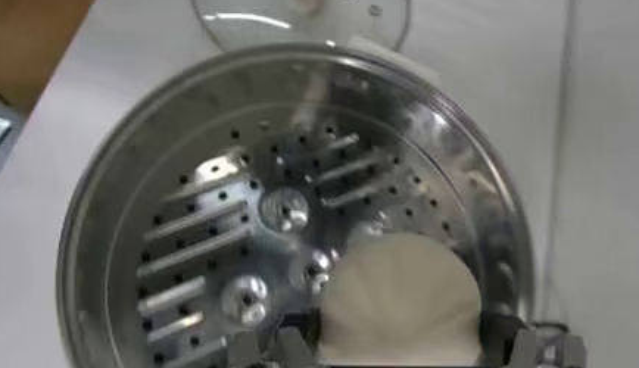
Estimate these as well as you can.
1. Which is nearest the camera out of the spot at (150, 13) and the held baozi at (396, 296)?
Looks like the held baozi at (396, 296).
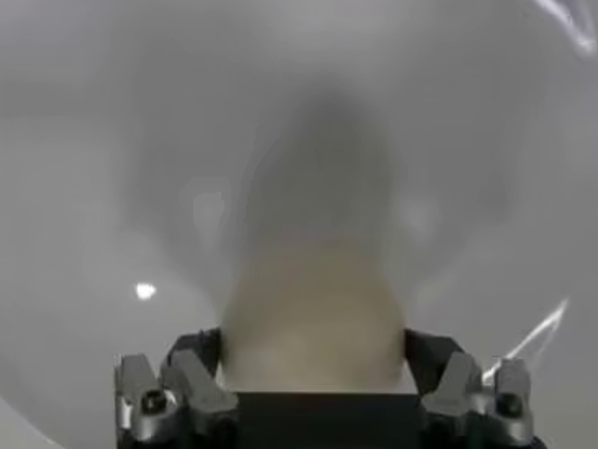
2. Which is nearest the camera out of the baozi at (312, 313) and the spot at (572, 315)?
Looks like the baozi at (312, 313).
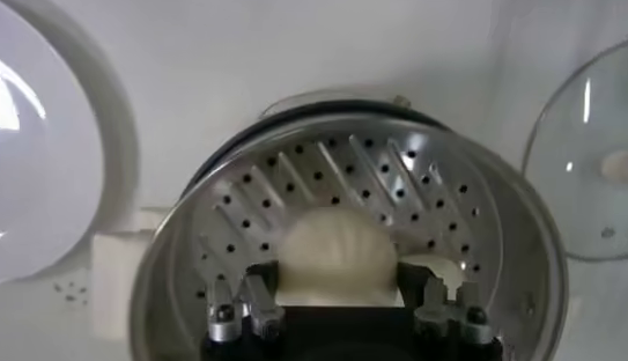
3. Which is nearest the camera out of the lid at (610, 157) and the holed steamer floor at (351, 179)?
Looks like the holed steamer floor.
